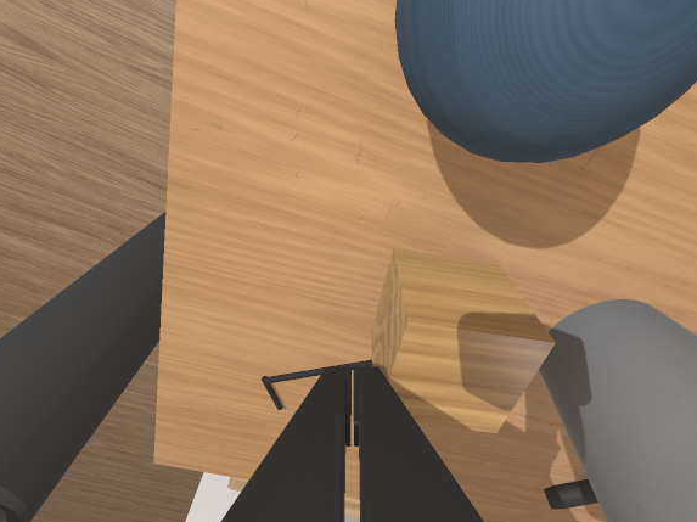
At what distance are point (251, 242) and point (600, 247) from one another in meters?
0.125

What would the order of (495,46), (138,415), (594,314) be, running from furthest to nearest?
(138,415) > (594,314) > (495,46)

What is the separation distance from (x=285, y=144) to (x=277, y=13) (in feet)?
0.106

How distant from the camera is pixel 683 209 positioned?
0.112 metres

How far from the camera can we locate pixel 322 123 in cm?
10.2

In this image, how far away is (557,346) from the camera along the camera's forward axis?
13.2 centimetres

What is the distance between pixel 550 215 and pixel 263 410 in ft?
0.505

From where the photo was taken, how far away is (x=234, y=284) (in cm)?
13.1

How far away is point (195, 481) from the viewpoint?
5.878 ft

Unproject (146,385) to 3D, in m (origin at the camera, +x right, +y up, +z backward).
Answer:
(-0.843, -0.519, -1.417)

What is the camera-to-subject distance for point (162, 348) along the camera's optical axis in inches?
5.88

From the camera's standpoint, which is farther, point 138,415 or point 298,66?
point 138,415

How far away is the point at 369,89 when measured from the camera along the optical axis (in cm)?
9.7

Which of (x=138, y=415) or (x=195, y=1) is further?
(x=138, y=415)

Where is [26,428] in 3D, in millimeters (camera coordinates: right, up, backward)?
(-186, -97, -196)

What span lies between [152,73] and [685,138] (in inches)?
40.75

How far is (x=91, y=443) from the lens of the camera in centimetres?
163.4
